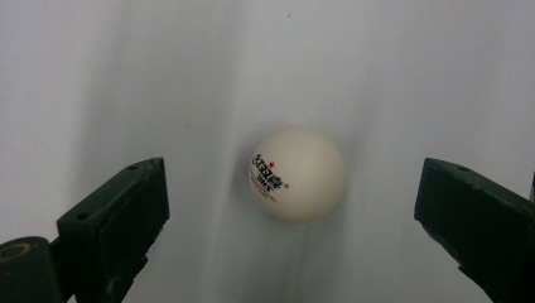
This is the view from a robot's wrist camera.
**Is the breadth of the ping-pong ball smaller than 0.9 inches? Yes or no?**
No

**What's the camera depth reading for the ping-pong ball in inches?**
3.8

